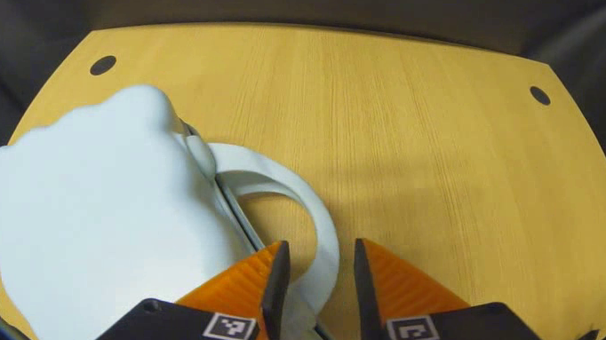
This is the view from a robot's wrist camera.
1. What distance is point (389, 203) from the camera at?
307 mm.
2. Looking at this photo, what's the depth of point (206, 14)?
442 mm.
3. Point (461, 47) closer than point (508, 179)? Answer yes or no.
No.
4. Compute the depth of point (551, 15) in camera coordinates.
330 mm.
